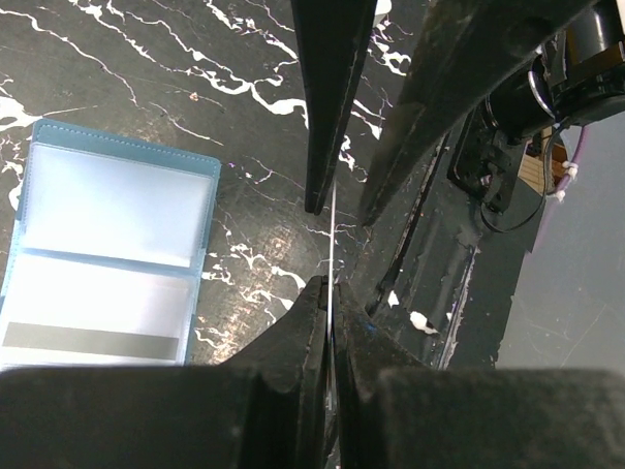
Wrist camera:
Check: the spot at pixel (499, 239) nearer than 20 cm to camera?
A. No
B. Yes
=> A.
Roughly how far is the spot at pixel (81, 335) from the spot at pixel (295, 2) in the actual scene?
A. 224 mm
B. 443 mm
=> A.
